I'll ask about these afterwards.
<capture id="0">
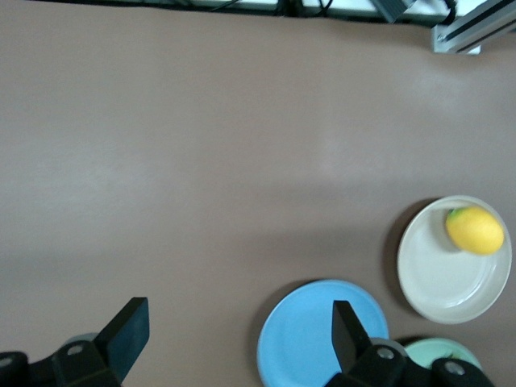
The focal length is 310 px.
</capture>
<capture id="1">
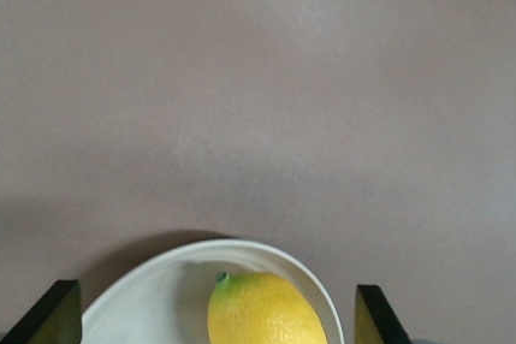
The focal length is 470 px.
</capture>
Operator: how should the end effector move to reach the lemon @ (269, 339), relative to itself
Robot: 2.1 centimetres right, 5.3 centimetres down and 7.1 centimetres forward in the hand's frame.
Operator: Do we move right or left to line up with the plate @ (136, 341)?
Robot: Left, judging by the image.
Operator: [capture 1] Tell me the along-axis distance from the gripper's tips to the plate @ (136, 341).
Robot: Approximately 9.8 centimetres.
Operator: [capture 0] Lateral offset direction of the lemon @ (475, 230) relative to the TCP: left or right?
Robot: The answer is right.
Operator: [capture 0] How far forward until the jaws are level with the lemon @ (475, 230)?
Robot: Around 27.9 centimetres forward.
